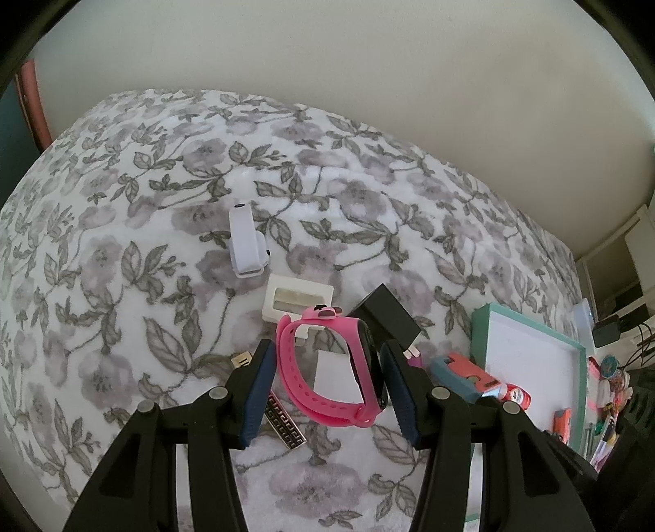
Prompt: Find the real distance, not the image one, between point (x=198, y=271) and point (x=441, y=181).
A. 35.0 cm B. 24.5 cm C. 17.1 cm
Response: A

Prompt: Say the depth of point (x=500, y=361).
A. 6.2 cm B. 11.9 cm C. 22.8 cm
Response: C

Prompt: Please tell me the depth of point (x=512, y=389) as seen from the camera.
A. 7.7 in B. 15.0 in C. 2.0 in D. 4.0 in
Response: A

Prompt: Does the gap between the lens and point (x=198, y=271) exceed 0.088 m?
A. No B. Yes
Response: B

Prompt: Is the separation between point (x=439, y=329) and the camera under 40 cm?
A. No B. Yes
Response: B

